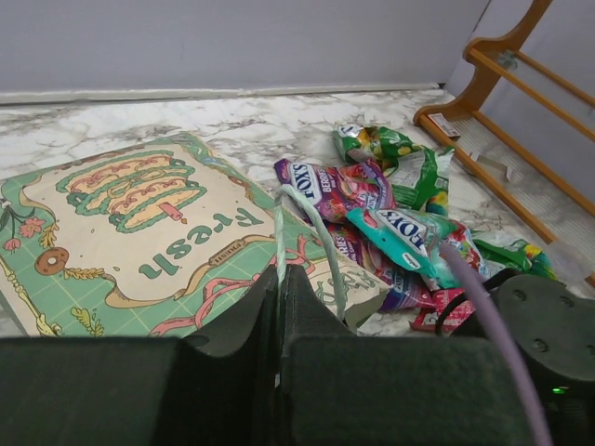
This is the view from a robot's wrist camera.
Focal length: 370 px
- Depth to point (36, 164), please. [inches]
= 17
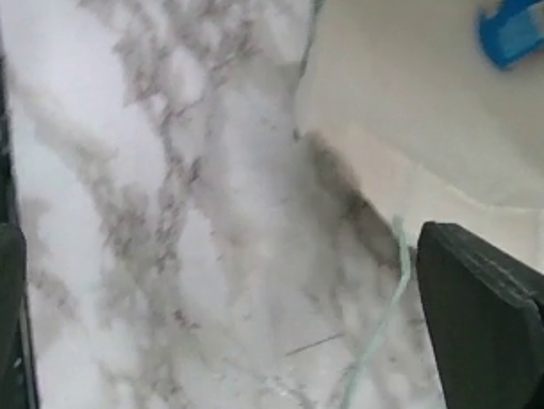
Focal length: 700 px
- Depth to point (225, 365), please. [inches]
= 14
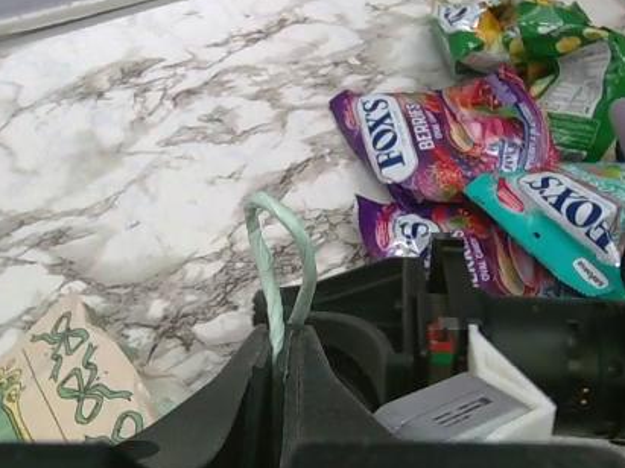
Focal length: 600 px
- Depth to point (586, 327), please. [inches]
= 9
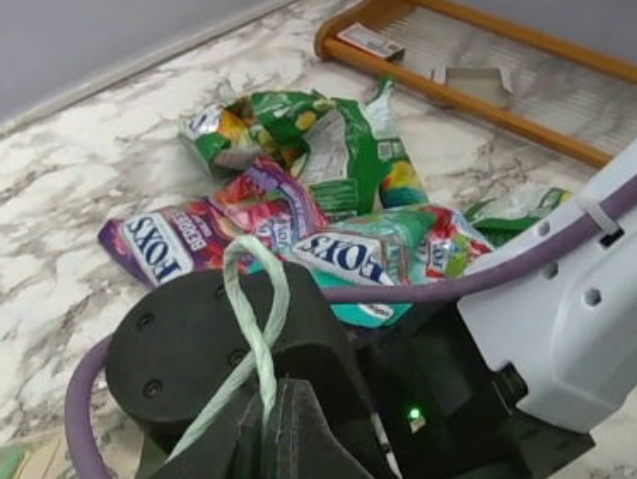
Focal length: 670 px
- Depth to point (41, 295), please. [inches]
= 19
